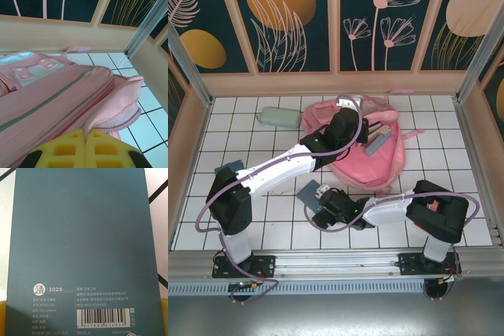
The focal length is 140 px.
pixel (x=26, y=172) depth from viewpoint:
4.3 inches.
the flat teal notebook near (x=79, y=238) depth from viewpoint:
3.8 inches.
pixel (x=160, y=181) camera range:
4.5 inches.
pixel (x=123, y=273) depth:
3.6 inches.
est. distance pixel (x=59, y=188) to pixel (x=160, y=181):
3.2 inches.
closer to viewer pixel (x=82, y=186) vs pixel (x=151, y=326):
Pixel (x=151, y=326).
